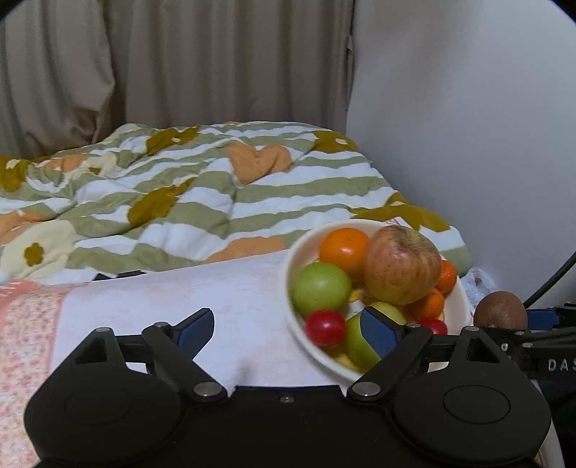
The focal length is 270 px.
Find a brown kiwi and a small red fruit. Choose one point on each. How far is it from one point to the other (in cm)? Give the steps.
Brown kiwi: pixel (500, 309), depth ~ 14.6 cm
Small red fruit: pixel (324, 327), depth ~ 19.6 cm
Difference in the image plane ~ 12.7 cm
Depth difference = 19.6 - 14.6 = 5.0 cm
Distance = sqrt(difference in the image plane**2 + depth difference**2) = sqrt(12.7**2 + 5.0**2) = 13.6 cm
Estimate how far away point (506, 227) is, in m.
0.54
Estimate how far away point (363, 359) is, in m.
0.20
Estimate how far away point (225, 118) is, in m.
1.19
